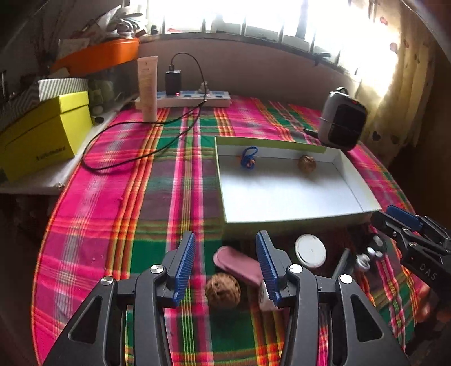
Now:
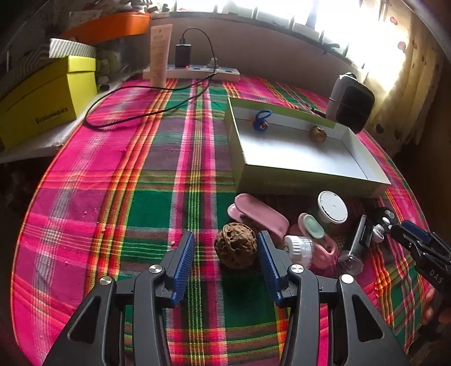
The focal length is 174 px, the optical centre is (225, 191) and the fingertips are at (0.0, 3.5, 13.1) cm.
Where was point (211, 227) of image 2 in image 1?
[200, 273]
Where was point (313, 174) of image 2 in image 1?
[294, 221]
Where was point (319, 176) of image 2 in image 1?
[300, 222]
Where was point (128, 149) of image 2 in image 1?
[125, 197]
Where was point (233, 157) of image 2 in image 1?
[218, 206]
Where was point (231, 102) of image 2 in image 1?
[217, 141]
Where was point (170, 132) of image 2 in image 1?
[162, 177]
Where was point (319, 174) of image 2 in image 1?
[300, 221]
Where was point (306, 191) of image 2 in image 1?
[289, 233]
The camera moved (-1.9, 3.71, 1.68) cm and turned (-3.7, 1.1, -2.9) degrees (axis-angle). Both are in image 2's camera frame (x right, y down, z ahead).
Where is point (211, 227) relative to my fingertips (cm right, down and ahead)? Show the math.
Match in image 1: (200, 273)
Lens distortion: too large to triangulate
Depth ≈ 13.7 cm
Right of the camera = (x - centre x) * depth / focal length = (211 - 225) * 13.7 / 174 = -1.1 cm
Down from the camera = (y - centre y) * depth / focal length = (227 - 191) * 13.7 / 174 = 2.8 cm
Offset = (right, down, depth) - fingertips = (-1.1, 2.8, 13.7) - (0.0, 3.5, 13.1) = (-1.1, -0.7, 0.6) cm
If I closed now, would that point be between the fingertips? maybe
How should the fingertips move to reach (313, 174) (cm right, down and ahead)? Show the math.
Match in image 1: (294, 221)
Lens distortion: too large to triangulate
Depth ≈ 14.2 cm
Right of the camera ≈ 8.0 cm
Down from the camera ≈ -1.5 cm
Offset = (right, down, depth) - fingertips = (8.0, -1.5, 14.2) - (0.0, 3.5, 13.1) = (8.0, -5.0, 1.1) cm
If I closed now, would that point be between the fingertips? no
